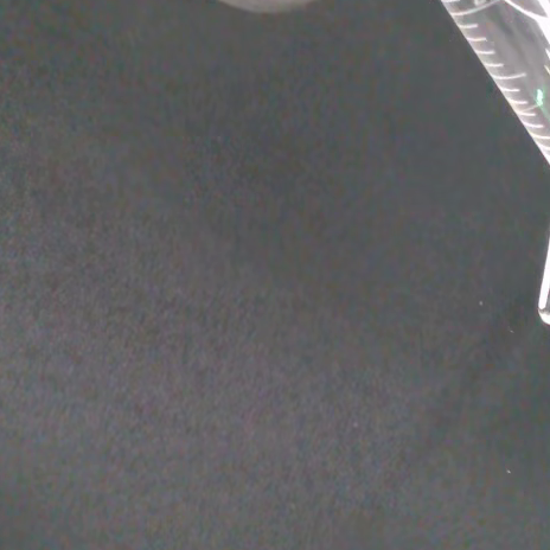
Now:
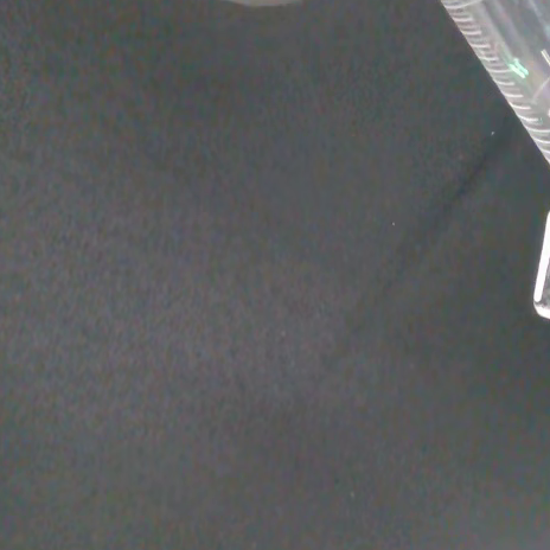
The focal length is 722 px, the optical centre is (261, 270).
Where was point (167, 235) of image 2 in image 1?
[228, 308]
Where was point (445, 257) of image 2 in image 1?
[542, 344]
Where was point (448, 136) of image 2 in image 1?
[540, 207]
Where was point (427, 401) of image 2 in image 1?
[528, 514]
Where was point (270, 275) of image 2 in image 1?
[341, 356]
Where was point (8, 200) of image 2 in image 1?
[66, 267]
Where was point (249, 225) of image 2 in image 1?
[317, 300]
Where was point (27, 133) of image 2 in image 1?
[88, 198]
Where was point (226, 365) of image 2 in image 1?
[292, 458]
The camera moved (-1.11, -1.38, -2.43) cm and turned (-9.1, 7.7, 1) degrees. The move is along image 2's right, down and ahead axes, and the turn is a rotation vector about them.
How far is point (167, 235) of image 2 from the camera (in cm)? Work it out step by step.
Match in image 1: (228, 308)
Lens distortion: small
Corrected for the turn = (228, 308) rotated by (9.1, -7.7, -1) degrees = (129, 194)
Shift in y = 194 − 235 = -41 px
Pixels from centre = 194 − 270 = -76 px
Depth = (focal length × move down − pixels from centre × move ahead) ÷ shift = (722 × (-1.38) − (-76) × (-2.43)) ÷ (-41) = (-996.36 − 184.68) ÷ (-41) = -1181.04 ÷ (-41) = 28.8 cm
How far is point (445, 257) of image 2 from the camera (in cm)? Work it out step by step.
Match in image 1: (542, 344)
Lens distortion: small
Corrected for the turn = (542, 344) rotated by (9.1, -7.7, -1) degrees = (435, 224)
Shift in y = 224 − 257 = -33 px
Pixels from centre = 224 − 270 = -46 px
Depth = (focal length × move down − pixels from centre × move ahead) ÷ shift = (722 × (-1.38) − (-46) × (-2.43)) ÷ (-33) = (-996.36 − 111.78) ÷ (-33) = -1108.14 ÷ (-33) = 33.6 cm
